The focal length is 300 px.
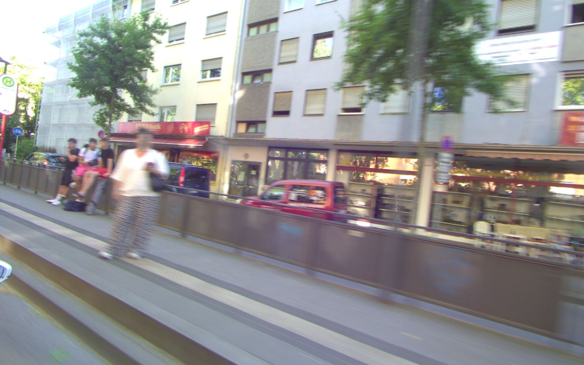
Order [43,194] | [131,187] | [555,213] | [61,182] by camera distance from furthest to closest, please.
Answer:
[555,213], [43,194], [61,182], [131,187]

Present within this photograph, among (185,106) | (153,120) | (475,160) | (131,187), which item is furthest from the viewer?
(153,120)

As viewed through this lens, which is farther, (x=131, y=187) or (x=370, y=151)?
(x=370, y=151)

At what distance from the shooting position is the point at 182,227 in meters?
5.93

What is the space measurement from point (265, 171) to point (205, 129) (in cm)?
469

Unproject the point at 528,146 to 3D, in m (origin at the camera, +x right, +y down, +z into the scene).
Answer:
(7.23, -1.30, 9.24)

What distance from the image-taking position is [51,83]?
94.7 feet

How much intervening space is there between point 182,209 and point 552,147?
10511mm

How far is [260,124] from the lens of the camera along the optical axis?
16954mm

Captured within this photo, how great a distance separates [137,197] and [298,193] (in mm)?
6066

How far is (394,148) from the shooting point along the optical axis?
12.1 m

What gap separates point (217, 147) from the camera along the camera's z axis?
60.3ft

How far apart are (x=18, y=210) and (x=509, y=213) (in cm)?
1472

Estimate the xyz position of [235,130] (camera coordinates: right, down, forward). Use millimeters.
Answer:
(-3447, -3423, 17781)

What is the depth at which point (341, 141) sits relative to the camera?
12.4 m

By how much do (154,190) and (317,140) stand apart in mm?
9759

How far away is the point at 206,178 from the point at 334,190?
661 cm

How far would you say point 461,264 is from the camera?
11.4ft

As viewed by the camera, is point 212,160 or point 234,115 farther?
point 212,160

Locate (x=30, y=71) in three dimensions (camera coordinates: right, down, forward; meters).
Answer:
(-42.56, -18.58, 48.56)

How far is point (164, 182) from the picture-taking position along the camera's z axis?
13.3ft

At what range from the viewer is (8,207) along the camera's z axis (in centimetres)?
653

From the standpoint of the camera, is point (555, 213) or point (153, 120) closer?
point (555, 213)
